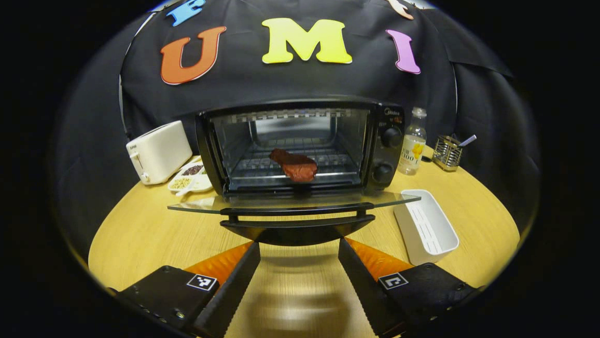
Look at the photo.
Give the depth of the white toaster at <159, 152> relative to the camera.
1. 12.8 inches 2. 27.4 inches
1

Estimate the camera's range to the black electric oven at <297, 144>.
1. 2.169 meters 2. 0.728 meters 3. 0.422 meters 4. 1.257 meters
3

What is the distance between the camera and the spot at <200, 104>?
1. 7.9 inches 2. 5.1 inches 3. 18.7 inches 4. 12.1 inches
3

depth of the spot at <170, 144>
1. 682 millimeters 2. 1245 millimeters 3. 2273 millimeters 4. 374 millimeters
4

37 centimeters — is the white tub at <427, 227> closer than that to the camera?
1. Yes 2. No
1

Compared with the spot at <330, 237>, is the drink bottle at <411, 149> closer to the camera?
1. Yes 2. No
2

